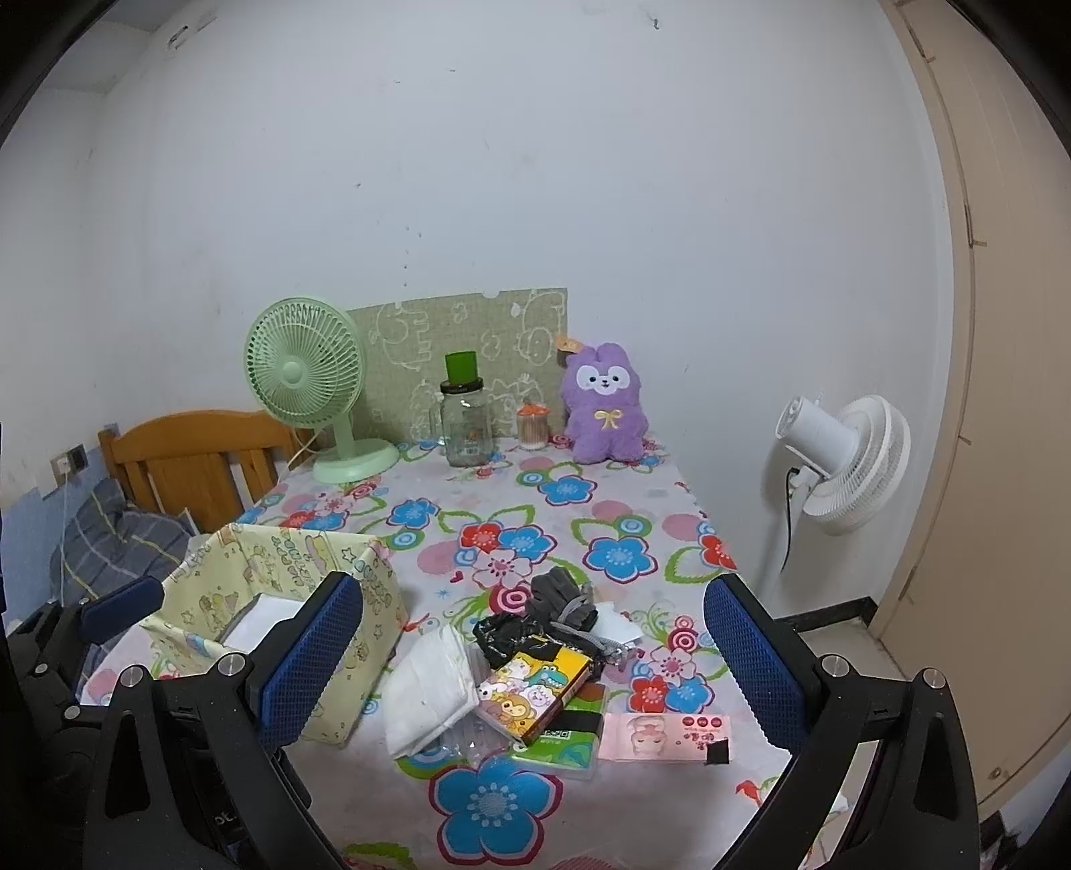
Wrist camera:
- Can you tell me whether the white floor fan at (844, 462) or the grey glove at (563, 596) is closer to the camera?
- the grey glove
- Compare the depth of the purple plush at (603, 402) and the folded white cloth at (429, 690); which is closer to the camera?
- the folded white cloth
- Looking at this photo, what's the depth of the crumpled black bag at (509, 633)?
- 0.304 m
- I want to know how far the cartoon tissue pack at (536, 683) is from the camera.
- 0.236 m
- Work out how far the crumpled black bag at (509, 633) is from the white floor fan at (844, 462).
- 0.667 m
